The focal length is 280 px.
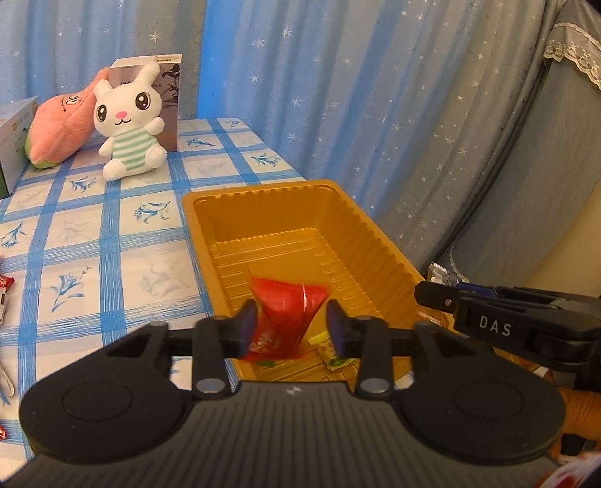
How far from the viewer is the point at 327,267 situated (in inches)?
14.40

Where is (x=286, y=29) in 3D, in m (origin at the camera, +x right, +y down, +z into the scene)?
(-0.015, -0.510, 0.550)

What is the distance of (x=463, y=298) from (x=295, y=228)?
0.930 feet

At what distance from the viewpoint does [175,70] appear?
0.404m

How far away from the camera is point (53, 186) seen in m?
0.359

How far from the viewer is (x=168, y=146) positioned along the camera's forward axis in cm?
49.5

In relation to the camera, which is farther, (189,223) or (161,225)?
(161,225)

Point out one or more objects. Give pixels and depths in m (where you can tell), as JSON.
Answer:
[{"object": "red snack packet", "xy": [289, 318], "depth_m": 0.141}, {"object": "pink plush", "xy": [59, 128]}, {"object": "yellow-green candy", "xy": [332, 352]}, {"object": "white bunny plush", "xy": [129, 123], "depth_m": 0.364}, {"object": "grey box", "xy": [165, 94], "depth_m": 0.421}, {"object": "orange plastic tray", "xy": [375, 233], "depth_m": 0.334}]

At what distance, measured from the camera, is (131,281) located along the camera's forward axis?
11.13 inches

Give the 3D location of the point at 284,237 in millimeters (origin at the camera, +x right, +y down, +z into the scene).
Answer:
(-11, -1, 391)

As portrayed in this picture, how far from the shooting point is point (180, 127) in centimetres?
60.6

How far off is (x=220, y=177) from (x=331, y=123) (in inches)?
16.74

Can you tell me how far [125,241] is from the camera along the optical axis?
0.319m

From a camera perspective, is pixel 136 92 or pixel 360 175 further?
pixel 360 175

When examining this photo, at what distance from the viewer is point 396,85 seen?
75.0cm

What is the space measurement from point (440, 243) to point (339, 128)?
0.788 metres

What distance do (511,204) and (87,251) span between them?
1214mm

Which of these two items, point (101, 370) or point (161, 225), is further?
point (161, 225)
